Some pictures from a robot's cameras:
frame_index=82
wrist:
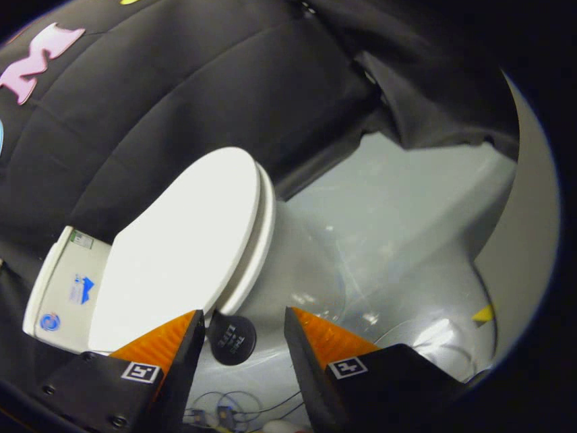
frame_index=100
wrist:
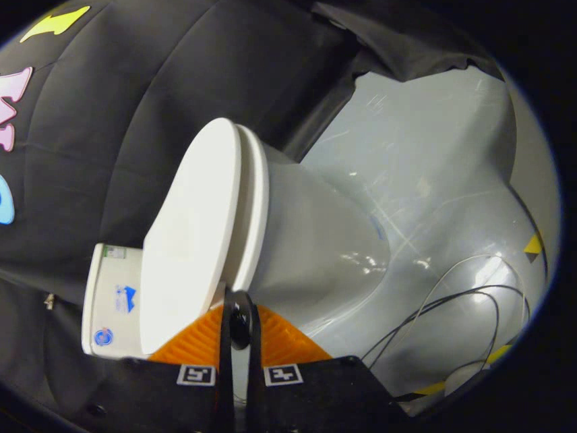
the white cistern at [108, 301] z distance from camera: 351 millimetres
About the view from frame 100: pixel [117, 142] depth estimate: 496 millimetres
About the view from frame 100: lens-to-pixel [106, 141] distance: 471 millimetres
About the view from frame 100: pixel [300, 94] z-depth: 693 millimetres
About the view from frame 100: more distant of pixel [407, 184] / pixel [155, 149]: Pixel [155, 149]
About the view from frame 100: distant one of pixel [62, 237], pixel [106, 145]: Pixel [62, 237]
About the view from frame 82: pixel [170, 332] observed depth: 92 millimetres
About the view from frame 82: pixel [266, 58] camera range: 513 millimetres
